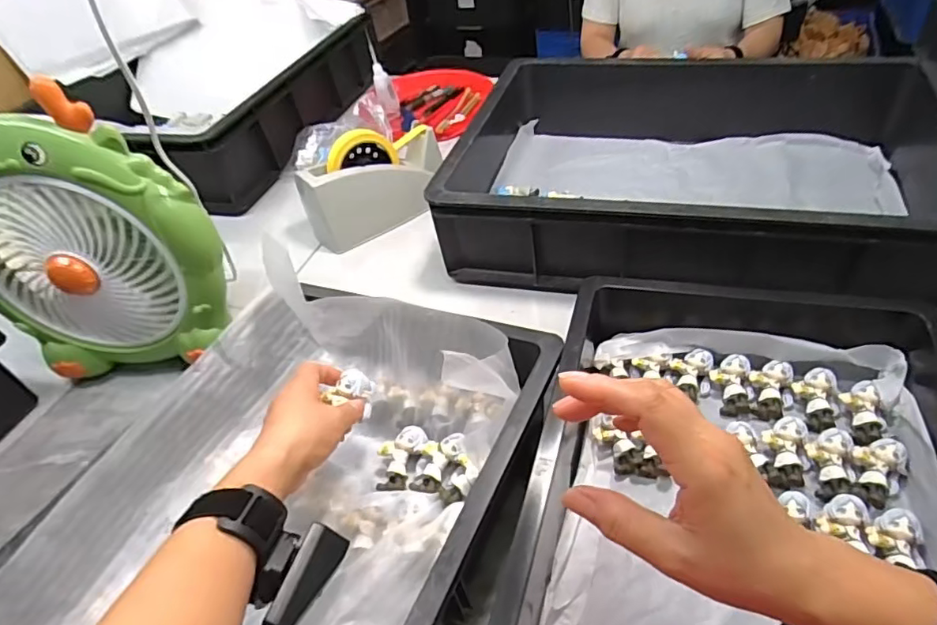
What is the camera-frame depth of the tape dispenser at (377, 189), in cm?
74.3
